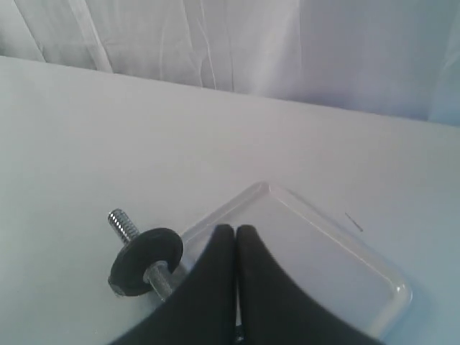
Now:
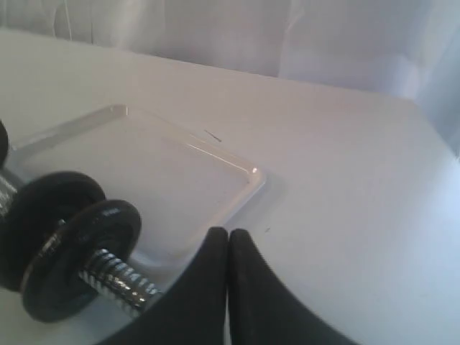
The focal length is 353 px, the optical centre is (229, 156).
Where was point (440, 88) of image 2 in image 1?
out of view
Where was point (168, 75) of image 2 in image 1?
[305, 128]
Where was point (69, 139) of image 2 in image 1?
[220, 220]
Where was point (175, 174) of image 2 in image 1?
[315, 276]
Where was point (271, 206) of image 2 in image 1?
[418, 336]
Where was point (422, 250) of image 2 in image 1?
out of view
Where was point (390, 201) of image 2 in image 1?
out of view
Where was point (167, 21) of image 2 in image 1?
[306, 71]
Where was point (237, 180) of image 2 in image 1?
[380, 292]
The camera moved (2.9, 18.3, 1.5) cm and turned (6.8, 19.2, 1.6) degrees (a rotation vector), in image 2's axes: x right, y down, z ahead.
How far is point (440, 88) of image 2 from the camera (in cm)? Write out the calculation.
Same point in image 1: out of view, so can't triangulate
Depth by eye ≈ 66.5 cm
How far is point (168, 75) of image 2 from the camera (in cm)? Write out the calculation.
Same point in image 1: (305, 128)
Lens distortion: small
Without the rotation = (305, 128) rotated by (-6.8, -19.2, -1.6) degrees = (185, 170)
Disparity in y = 170 − 75 = 95 px
Pixels from centre = 170 − 156 = 14 px
Depth = (focal length × move down − pixels from centre × move ahead) / disparity = (353 × 18.3 − 14 × 1.5) / 95 = (6459.9 − 21) / 95 = 6438.9 / 95 = 67.8 cm
